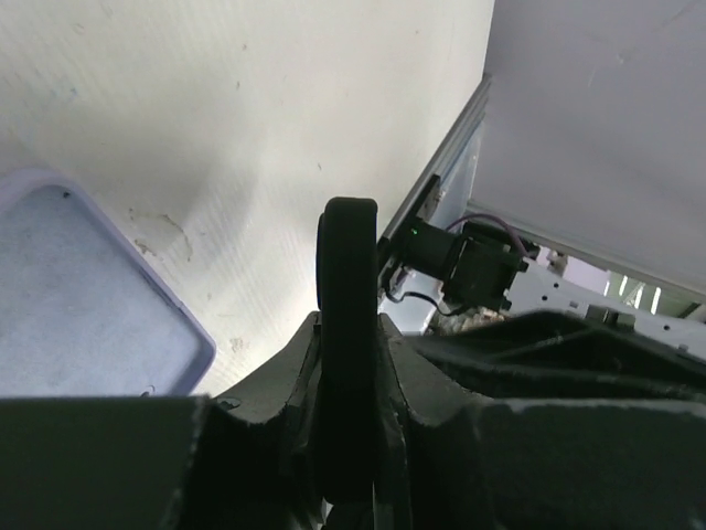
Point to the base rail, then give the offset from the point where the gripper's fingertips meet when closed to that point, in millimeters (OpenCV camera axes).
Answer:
(459, 134), offset (147, -205, 449)

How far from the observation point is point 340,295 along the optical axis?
95 mm

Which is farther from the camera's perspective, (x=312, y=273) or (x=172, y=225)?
(x=312, y=273)

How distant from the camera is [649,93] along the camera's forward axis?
0.548 m

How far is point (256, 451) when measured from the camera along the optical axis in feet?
0.158

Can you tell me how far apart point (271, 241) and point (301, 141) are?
6.5 centimetres

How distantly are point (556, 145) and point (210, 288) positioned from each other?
0.623 metres

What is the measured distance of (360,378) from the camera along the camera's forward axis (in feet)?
0.315

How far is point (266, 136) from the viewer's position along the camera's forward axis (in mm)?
232

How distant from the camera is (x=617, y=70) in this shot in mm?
544

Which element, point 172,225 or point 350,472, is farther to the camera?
point 172,225

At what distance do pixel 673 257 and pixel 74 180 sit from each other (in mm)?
871

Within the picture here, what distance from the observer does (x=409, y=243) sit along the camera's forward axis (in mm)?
533

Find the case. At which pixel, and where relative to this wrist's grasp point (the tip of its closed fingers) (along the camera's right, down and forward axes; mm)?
[77, 299], offset (-104, -7, 12)

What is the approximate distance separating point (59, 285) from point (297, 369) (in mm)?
111

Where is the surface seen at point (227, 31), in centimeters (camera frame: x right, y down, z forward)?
(-5.3, -10.0, 18.0)

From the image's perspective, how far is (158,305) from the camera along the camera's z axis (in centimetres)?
20.2

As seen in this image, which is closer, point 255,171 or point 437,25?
point 255,171

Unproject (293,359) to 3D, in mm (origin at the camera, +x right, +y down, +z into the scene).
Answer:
(-14, 21, 99)
